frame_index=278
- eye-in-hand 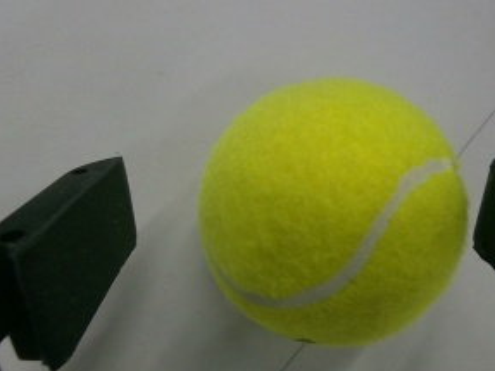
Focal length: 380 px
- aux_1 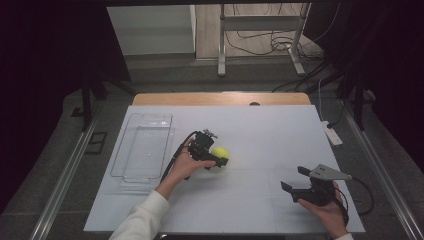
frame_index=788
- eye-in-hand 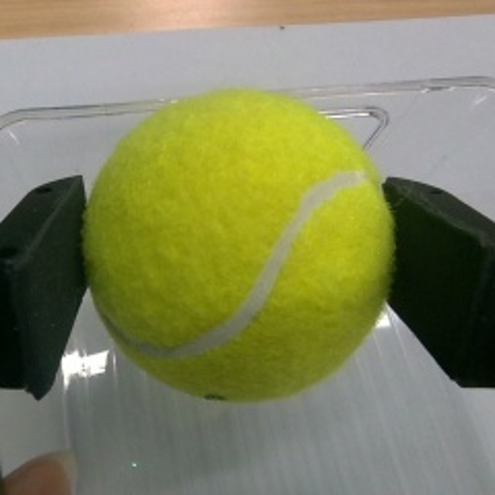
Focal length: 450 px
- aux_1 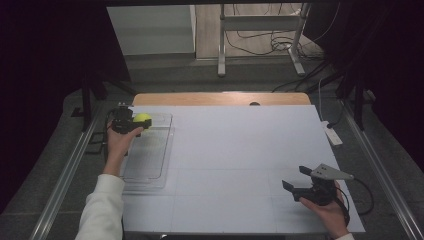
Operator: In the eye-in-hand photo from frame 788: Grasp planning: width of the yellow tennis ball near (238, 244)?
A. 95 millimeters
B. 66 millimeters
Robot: B.
